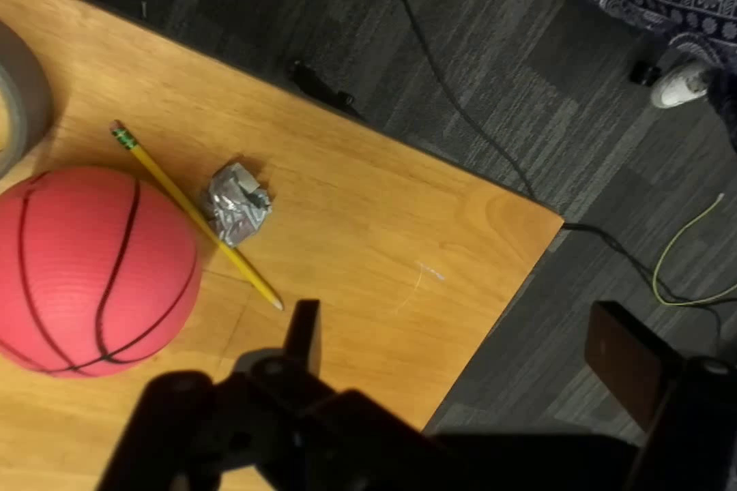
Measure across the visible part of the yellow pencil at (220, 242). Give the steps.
True size: about 18.2 cm
Edges: (112, 123), (282, 310)
Size in the image = sqrt((282 - 112)^2 + (310 - 123)^2) = 253 px
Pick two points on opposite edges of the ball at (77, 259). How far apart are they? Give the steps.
True size: about 10.9 cm
Edges: (61, 170), (98, 375)
Size in the image = sqrt((98 - 61)^2 + (375 - 170)^2) = 208 px
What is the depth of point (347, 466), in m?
0.086
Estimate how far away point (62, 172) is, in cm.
26.2
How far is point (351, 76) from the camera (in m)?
1.224
